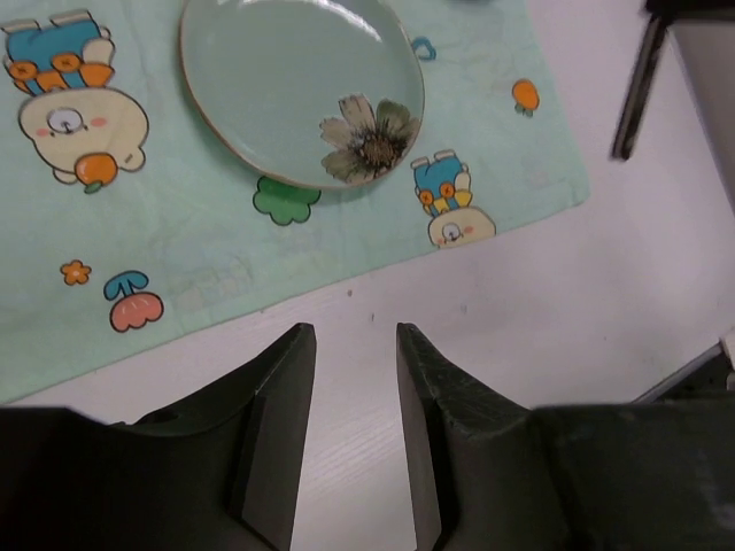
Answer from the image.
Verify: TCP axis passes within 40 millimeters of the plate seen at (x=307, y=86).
No

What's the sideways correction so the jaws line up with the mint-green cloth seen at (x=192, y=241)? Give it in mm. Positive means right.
-118

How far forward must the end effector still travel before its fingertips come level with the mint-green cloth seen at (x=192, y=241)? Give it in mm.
138

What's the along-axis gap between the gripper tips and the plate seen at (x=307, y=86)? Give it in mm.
270

